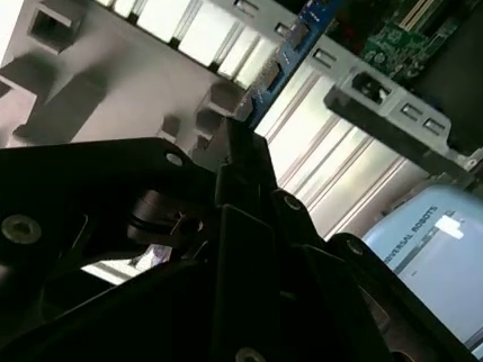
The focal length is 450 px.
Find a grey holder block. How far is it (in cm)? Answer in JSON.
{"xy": [59, 15], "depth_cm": 33.0}
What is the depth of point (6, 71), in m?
0.364
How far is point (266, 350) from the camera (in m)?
0.071
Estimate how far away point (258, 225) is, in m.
0.102
